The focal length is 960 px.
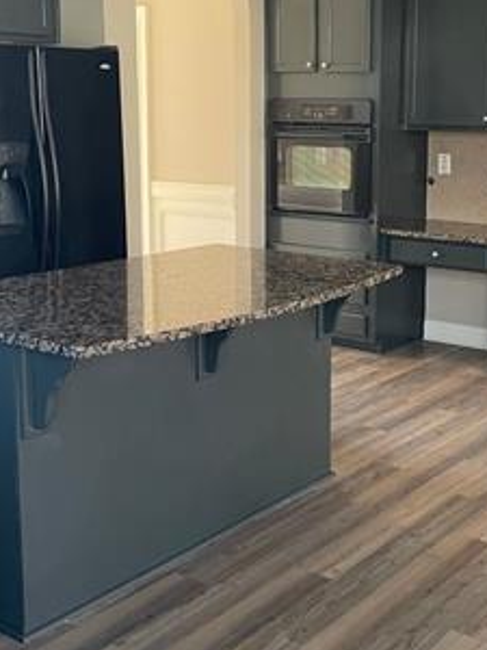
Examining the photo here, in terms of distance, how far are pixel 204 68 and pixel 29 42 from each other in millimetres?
1858

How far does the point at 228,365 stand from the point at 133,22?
2.34 m

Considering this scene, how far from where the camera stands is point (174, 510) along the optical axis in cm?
332

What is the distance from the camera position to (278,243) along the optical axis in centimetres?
609

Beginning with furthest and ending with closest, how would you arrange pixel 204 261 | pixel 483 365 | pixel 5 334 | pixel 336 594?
pixel 483 365, pixel 204 261, pixel 336 594, pixel 5 334

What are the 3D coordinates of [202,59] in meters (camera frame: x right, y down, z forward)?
(-0.28, -1.82, 6.53)

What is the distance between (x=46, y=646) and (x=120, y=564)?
37 centimetres

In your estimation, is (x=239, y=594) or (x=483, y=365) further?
(x=483, y=365)

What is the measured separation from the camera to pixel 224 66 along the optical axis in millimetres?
6409

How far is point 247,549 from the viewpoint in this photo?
11.2 feet

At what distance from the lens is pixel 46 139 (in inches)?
177

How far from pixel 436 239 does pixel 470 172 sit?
0.67m

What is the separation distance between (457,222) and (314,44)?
1400 mm

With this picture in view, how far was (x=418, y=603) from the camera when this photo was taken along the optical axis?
120 inches

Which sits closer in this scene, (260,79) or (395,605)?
(395,605)

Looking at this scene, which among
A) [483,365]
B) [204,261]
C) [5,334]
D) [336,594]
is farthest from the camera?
[483,365]

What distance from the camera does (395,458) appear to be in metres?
4.20

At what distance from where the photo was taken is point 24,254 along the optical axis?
4.53 metres

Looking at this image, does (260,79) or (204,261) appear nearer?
(204,261)

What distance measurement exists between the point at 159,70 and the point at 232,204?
1217mm

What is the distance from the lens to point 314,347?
12.6 ft

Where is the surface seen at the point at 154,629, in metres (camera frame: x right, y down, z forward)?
(-0.26, 0.90, 2.94)

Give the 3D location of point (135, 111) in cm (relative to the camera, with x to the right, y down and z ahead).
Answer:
(-57, -113, 509)
